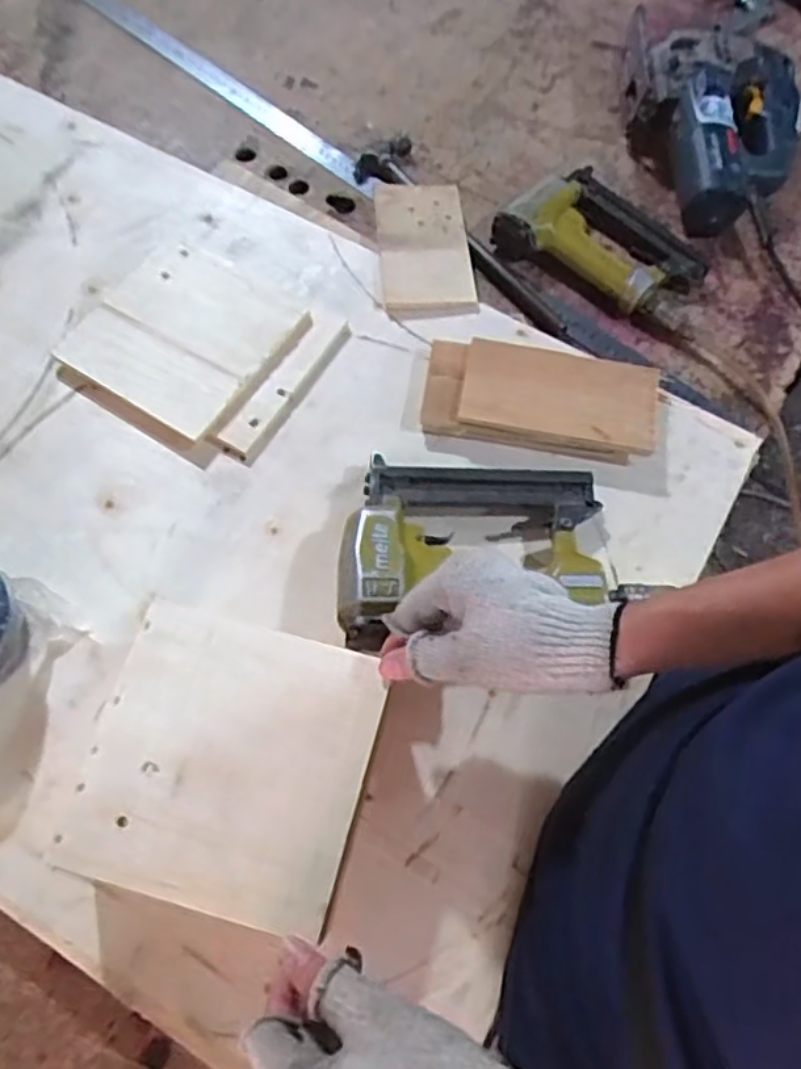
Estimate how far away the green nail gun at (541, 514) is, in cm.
60.8
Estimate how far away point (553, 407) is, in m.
0.68
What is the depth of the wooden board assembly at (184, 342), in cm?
71.3
